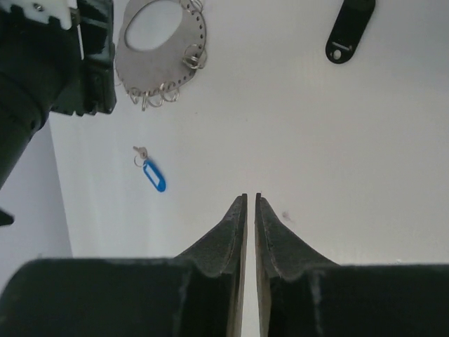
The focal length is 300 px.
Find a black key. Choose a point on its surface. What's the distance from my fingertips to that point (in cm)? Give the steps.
Where the fingertips would meet: pixel (250, 203), depth ≈ 14.9 cm
Black key: pixel (350, 28), depth ≈ 20.4 cm
Forward = object depth − fingertip depth = 20.4 − 14.9 = 5.5 cm
Right of the fingertips ≈ 6.7 cm
Down from the fingertips ≈ -11.2 cm
Total distance = √(forward² + right² + down²) = √(5.5² + 6.7² + (-11.2)²) = 14.2 cm
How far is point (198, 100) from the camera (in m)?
0.313
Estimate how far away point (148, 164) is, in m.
0.384
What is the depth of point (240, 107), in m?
0.279
